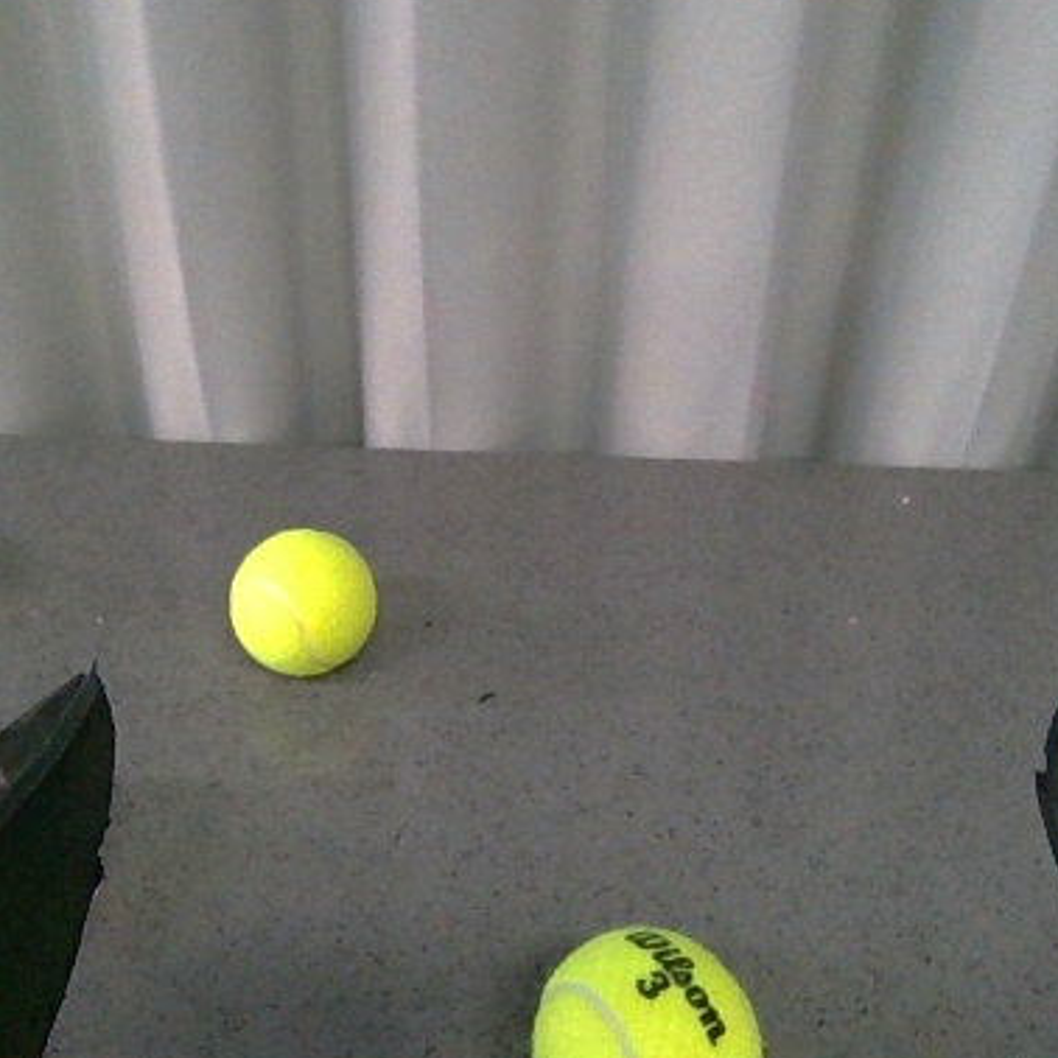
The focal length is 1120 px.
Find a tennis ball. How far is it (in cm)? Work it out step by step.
Position in the image: (645, 1023)
Opposite edges: (535, 1024), (757, 1024)
Apparent size = 757 - 535 = 222 px
True size ≈ 6.5 cm
Depth = focal length · true size / apparent size = 1120 · 6.5 / 222 = 32.8 cm
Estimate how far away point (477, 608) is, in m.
0.58
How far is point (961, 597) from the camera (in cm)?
59.7
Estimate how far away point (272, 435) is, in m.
0.76
